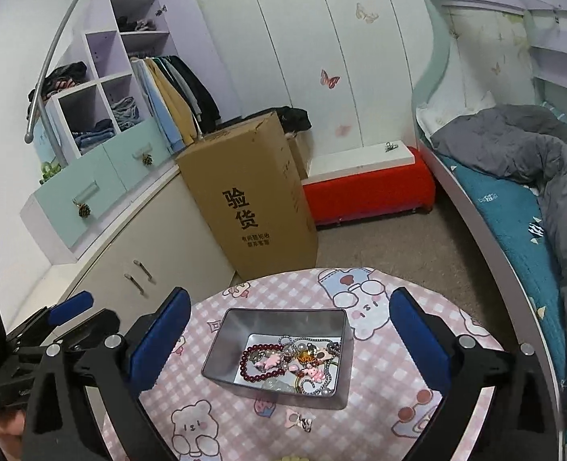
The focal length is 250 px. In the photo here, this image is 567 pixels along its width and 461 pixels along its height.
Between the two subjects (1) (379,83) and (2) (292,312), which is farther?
(1) (379,83)

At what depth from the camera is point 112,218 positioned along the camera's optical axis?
817 mm

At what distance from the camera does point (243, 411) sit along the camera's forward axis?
235 millimetres

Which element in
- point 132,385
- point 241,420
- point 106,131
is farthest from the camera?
point 106,131

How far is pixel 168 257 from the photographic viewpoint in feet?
3.16

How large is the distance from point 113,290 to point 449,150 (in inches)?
61.25

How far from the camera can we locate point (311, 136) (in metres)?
1.56

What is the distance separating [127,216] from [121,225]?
2.02 inches

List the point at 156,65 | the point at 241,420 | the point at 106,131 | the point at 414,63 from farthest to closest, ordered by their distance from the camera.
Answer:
the point at 414,63 > the point at 156,65 > the point at 106,131 > the point at 241,420

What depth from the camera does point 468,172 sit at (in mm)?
874

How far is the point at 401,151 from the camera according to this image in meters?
1.30

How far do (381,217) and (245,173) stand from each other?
945 millimetres

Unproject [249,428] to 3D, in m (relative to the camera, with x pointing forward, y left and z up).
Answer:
(0.215, 0.040, -0.226)

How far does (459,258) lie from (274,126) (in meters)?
1.13

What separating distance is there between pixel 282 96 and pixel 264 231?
2.903 ft

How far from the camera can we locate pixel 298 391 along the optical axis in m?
0.24

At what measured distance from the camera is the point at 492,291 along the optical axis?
2.669ft

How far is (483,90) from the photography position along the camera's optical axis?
104.8 cm

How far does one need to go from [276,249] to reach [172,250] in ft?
1.68

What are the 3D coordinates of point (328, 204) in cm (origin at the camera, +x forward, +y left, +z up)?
(143.7, -26.2, 15.4)

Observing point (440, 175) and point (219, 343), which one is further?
point (440, 175)

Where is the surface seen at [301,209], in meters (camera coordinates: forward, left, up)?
(1.254, -0.090, 0.107)
